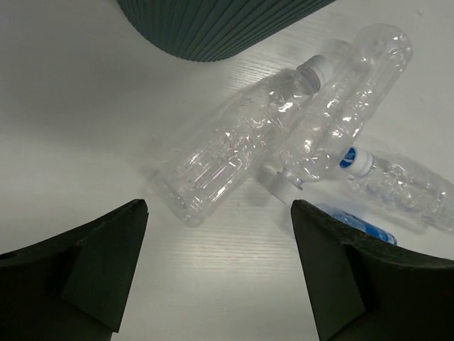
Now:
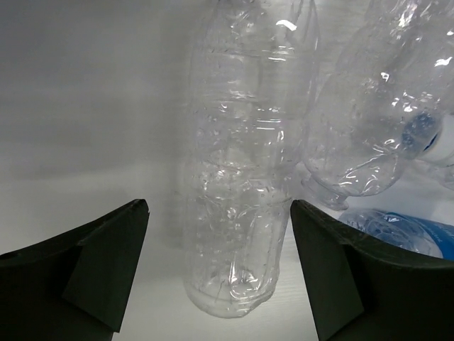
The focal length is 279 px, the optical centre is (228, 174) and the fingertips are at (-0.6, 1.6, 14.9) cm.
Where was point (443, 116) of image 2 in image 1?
[357, 145]
